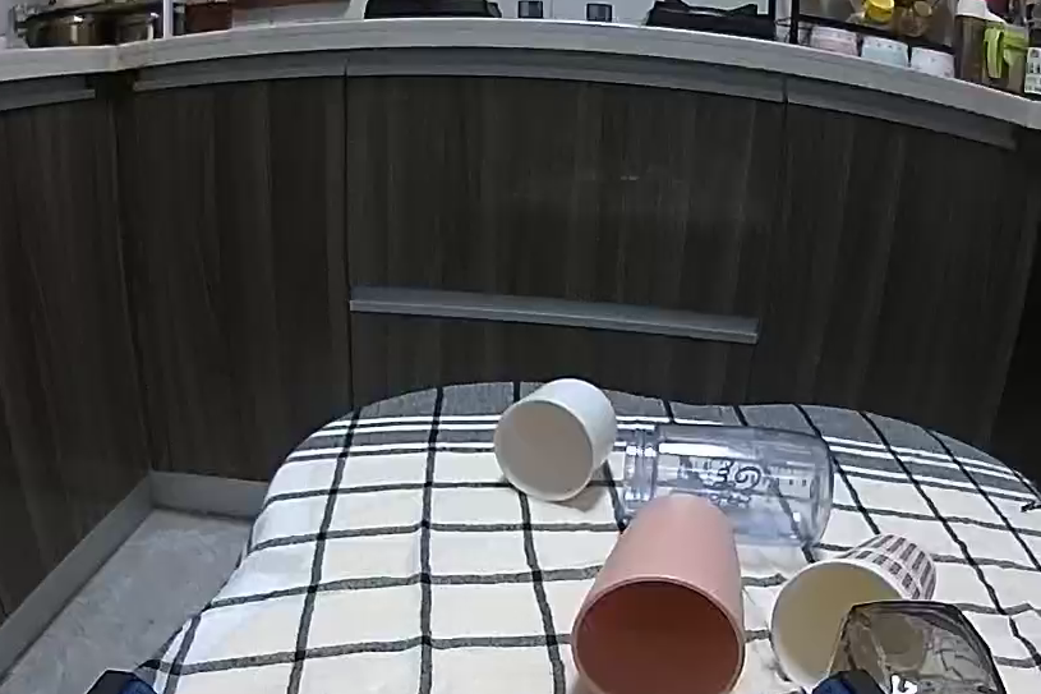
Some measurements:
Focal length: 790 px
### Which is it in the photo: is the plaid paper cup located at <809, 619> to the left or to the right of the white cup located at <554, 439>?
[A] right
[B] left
[A] right

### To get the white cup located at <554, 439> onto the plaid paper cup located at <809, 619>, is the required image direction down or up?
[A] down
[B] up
[A] down

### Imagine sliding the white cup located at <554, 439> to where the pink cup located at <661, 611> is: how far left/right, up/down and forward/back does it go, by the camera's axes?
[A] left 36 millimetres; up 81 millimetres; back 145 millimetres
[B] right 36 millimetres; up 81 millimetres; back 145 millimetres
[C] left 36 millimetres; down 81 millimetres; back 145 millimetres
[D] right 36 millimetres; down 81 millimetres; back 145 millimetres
[D] right 36 millimetres; down 81 millimetres; back 145 millimetres

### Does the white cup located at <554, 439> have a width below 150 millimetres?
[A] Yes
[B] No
[A] Yes

